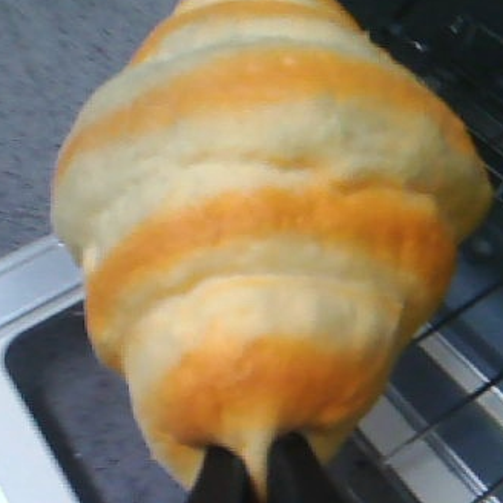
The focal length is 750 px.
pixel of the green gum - No green gum in this image.
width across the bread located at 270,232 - 6.7 cm.
